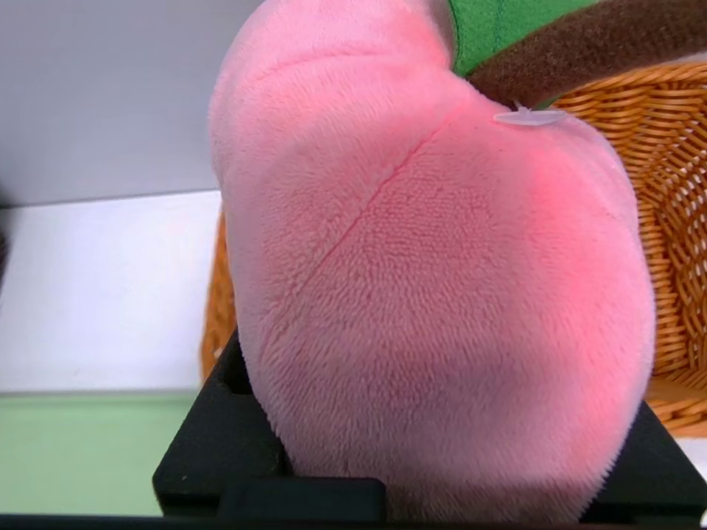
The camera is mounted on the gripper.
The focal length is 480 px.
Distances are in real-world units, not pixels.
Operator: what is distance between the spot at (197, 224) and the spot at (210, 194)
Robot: Around 2.9 cm
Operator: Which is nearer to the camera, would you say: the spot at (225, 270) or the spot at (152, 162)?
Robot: The spot at (225, 270)
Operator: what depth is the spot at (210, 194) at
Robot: Around 39.3 cm
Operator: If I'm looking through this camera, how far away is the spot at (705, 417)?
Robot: Around 19.4 cm
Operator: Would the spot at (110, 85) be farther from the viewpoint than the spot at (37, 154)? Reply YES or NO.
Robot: NO
